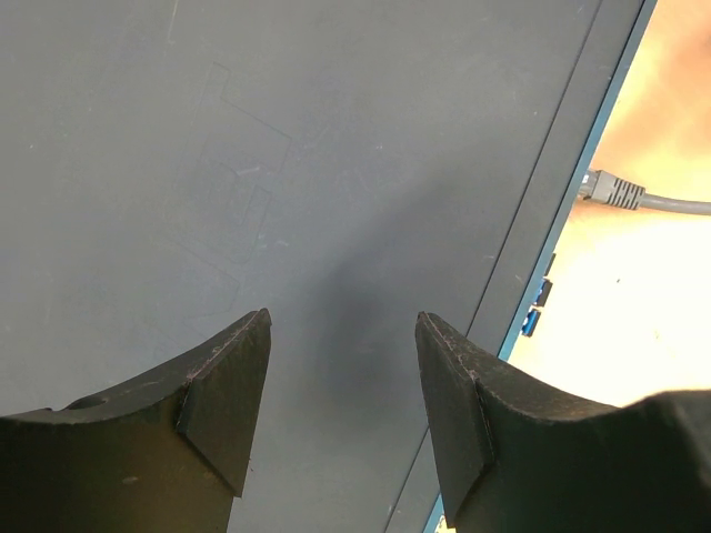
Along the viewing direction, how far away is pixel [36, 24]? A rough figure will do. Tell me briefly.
About 21 centimetres.
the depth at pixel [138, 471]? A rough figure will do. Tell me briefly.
6 centimetres or so.
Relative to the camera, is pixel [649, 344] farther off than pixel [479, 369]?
Yes.
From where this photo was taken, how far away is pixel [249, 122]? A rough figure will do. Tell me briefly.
Approximately 20 centimetres.
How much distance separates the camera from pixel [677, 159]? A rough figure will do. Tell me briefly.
Somewhere near 21 centimetres.
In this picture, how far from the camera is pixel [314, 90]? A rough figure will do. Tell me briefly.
Approximately 19 centimetres.
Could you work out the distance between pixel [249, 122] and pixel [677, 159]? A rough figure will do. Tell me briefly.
They're about 21 centimetres apart.
